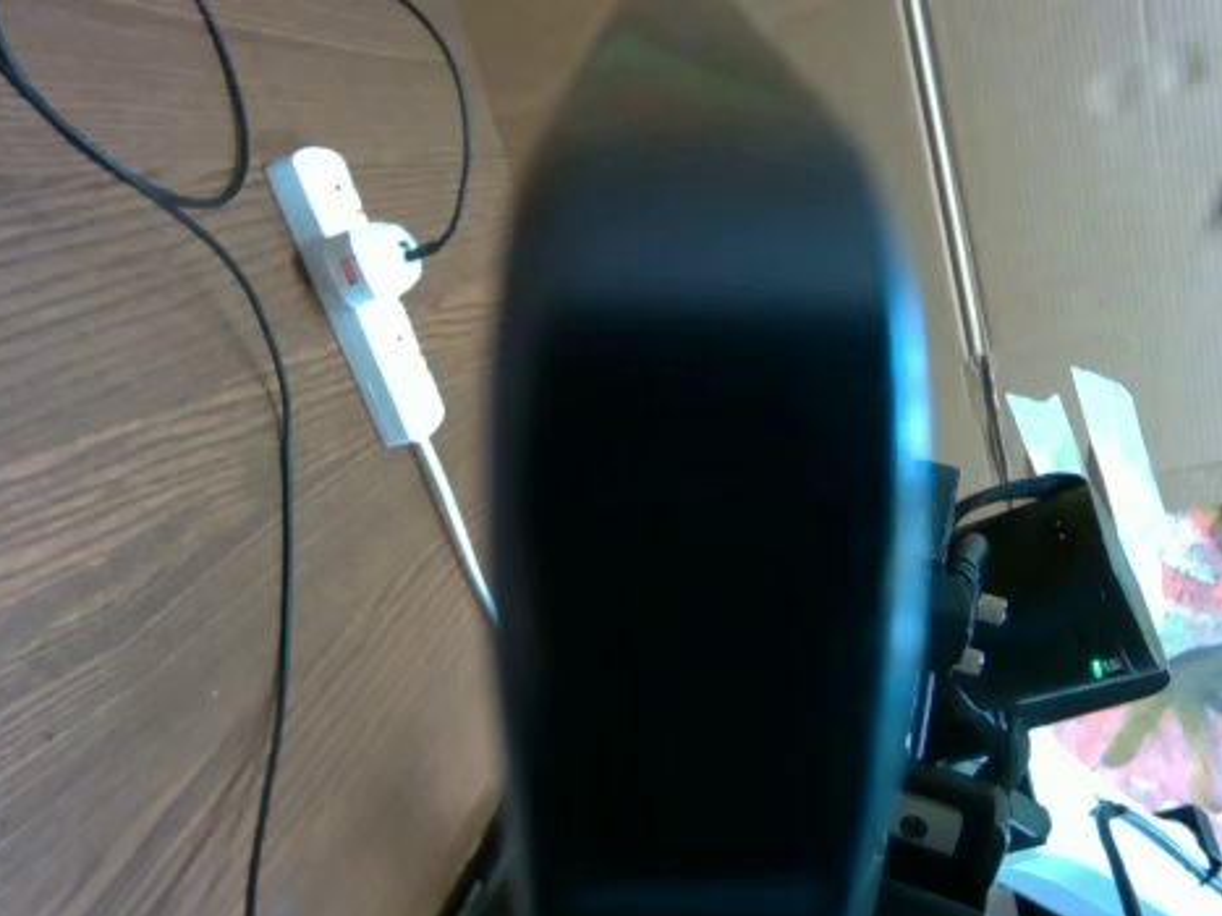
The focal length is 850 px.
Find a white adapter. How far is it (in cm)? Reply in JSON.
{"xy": [351, 247], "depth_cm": 54.2}
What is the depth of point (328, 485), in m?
0.548
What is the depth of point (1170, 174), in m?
0.819
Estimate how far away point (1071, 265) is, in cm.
86.6
